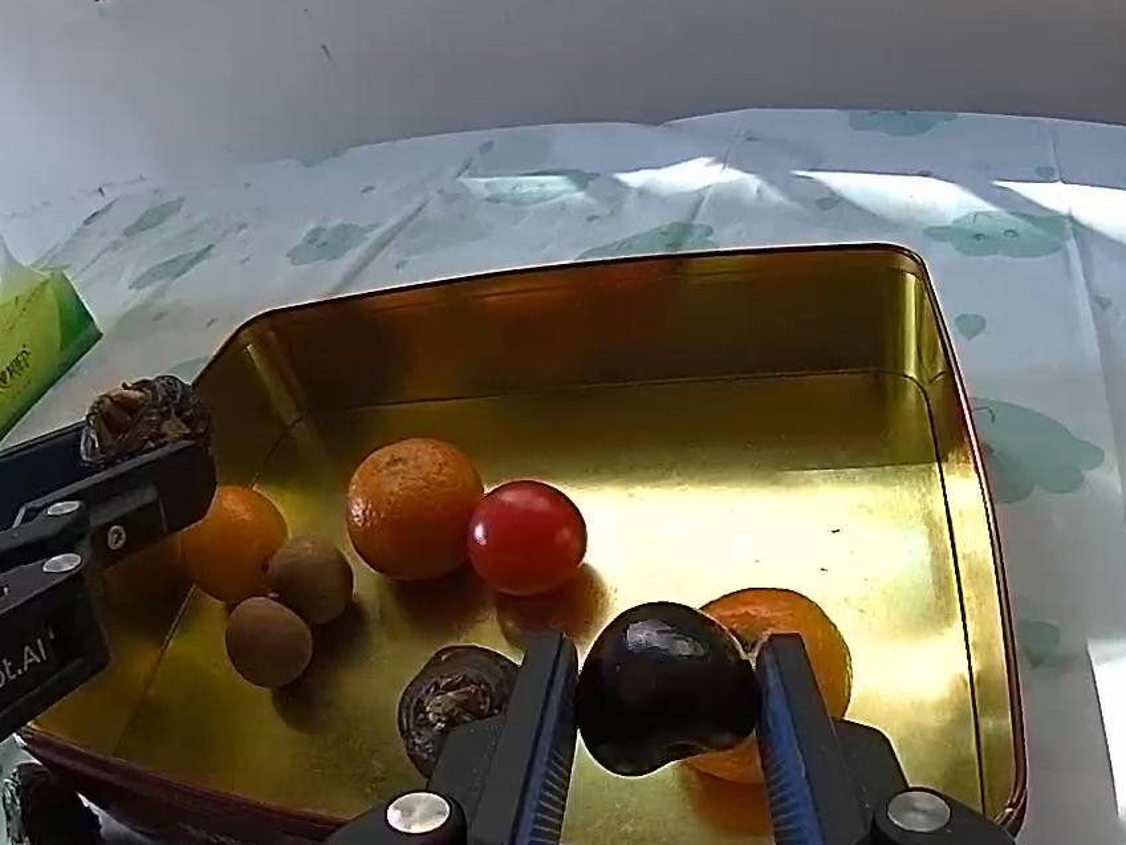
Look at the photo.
To guide a person at the camera from the smooth dark fruit located at (x=665, y=675) to the small brown round fruit located at (x=267, y=640), do I say go right or left? -> Left.
If this photo were rotated 180 degrees, which would then sit nearer the top edge, the smooth dark fruit located at (x=665, y=675) or the red tomato located at (x=524, y=532)? -> The smooth dark fruit.
In standard pixel coordinates, does the red tomato located at (x=524, y=532) have a smaller x-coordinate than the small brown round fruit located at (x=267, y=640)? -> No.
Suppose the small brown round fruit located at (x=267, y=640) and the smooth dark fruit located at (x=665, y=675) were shifted, keeping their distances from the camera, so it looked straight through both. Which would be at the back, the smooth dark fruit located at (x=665, y=675) or the small brown round fruit located at (x=267, y=640)? -> The small brown round fruit.
